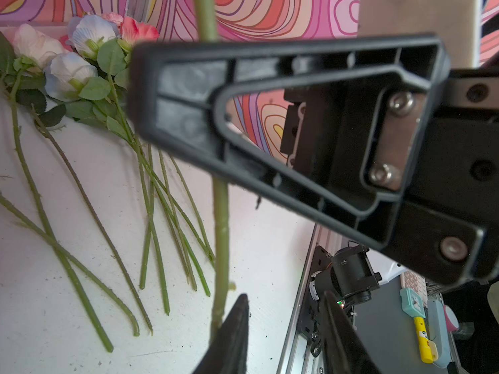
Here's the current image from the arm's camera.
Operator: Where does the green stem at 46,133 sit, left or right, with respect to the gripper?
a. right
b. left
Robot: b
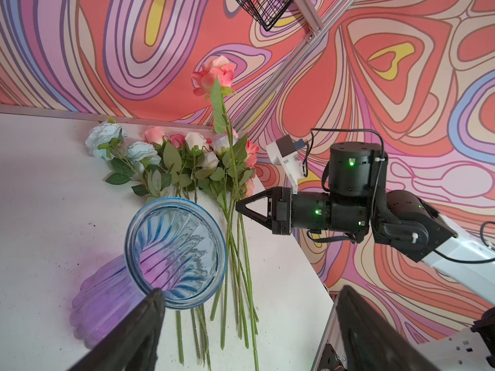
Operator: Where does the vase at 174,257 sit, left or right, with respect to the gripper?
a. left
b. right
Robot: a
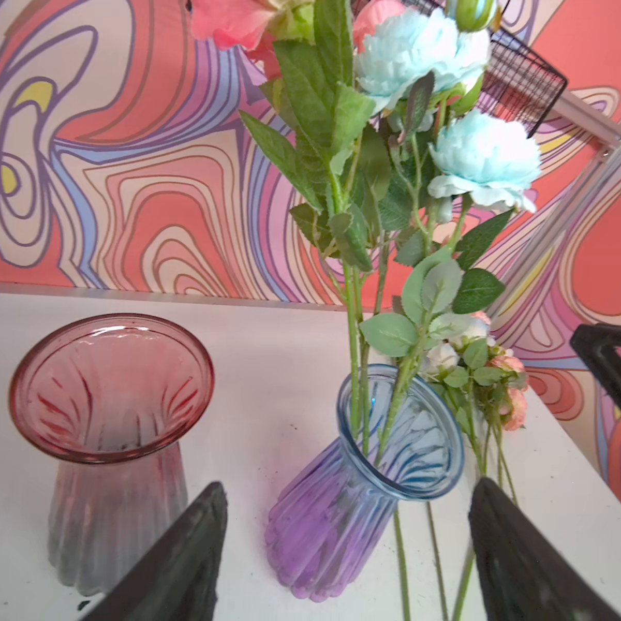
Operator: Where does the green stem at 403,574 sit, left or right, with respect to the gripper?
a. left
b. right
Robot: b
